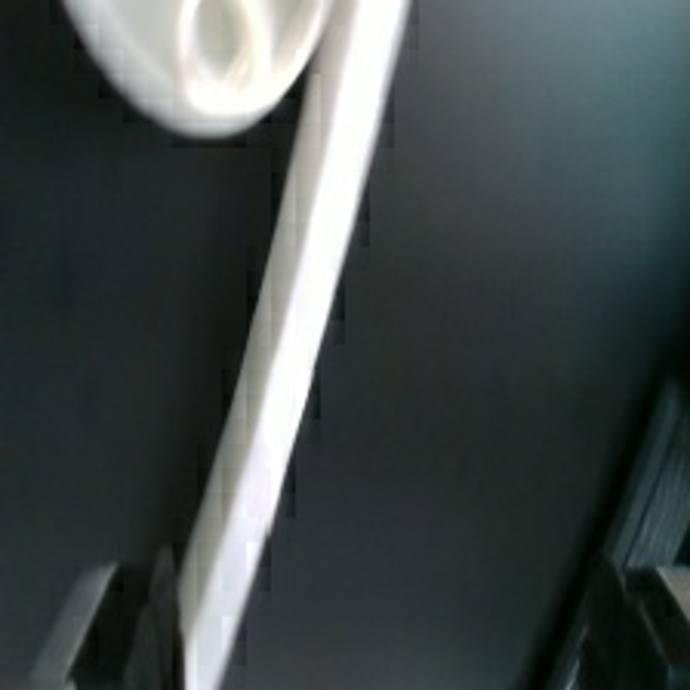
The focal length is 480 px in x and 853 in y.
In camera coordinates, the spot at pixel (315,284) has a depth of 21.8 cm.
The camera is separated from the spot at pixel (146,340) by 22.0 cm.
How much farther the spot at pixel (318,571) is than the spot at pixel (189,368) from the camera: 6.9 cm.
